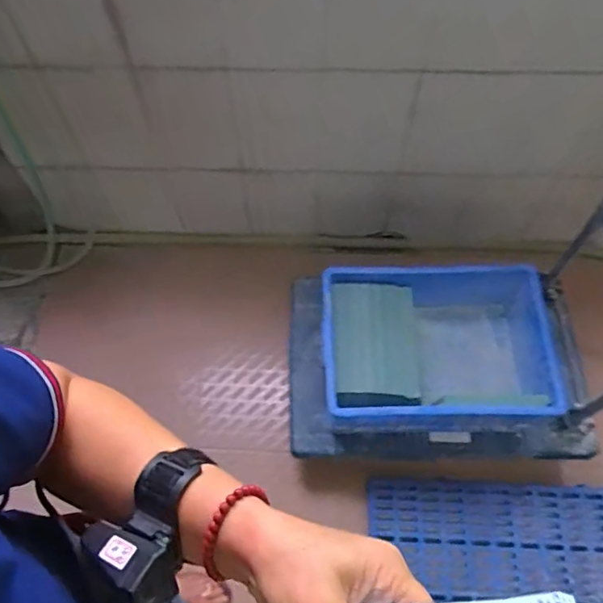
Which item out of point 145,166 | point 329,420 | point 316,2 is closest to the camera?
point 316,2

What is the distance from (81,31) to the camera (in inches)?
39.09

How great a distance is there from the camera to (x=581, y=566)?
3.833 feet

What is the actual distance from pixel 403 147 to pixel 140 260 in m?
0.778

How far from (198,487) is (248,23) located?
3.007 feet

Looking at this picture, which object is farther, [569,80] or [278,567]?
[569,80]

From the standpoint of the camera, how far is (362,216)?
4.954 ft

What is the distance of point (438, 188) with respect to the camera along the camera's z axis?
1429 mm

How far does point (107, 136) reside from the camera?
124.2cm

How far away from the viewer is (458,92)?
1.210m

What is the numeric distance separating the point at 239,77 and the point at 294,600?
3.477 ft

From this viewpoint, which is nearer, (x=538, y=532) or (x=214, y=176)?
(x=538, y=532)

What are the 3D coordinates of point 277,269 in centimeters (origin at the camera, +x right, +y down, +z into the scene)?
(-7.1, -9.1, 154.7)

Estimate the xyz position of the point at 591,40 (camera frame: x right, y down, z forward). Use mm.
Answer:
(573, -514, 1117)

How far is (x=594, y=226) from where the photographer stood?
3.739ft

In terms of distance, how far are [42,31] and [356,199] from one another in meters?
0.808

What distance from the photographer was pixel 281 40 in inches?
41.62

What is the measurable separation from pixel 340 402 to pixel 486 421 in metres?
0.330

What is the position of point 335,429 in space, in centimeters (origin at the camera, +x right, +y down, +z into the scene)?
(7.4, 28.2, 116.8)

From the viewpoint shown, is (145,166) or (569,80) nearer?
(569,80)

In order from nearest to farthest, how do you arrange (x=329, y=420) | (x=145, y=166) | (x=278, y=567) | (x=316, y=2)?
(x=278, y=567) → (x=316, y=2) → (x=329, y=420) → (x=145, y=166)

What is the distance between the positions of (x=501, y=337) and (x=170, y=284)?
898 mm

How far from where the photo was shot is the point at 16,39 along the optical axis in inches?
40.28
